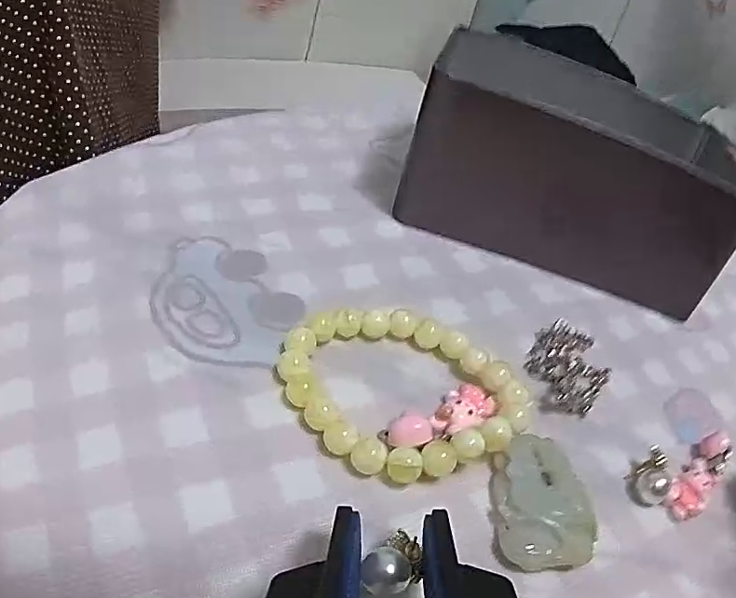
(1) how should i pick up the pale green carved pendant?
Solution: gently, by its sides
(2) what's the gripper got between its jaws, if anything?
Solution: it looks like it has a shiny round pearl piece with a bit of metal on it.
(3) Between the point at column 484, row 538 and the point at column 253, row 141, what's closest to the camera?
Solution: The point at column 484, row 538
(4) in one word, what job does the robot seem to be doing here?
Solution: sorting
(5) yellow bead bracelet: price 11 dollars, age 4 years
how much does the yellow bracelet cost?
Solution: the yellow bracelet costs 11 dollars.
(6) Give the depth of the spot at column 390, row 568 relative to the camera. Use centimetres. No need to be exact. Say it as you would aloud.
Solution: Twelve centimetres
